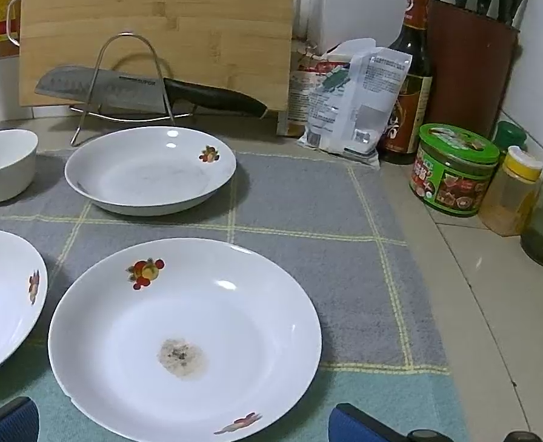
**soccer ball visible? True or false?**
False.

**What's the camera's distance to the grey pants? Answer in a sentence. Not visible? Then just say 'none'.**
none

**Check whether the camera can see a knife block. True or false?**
True.

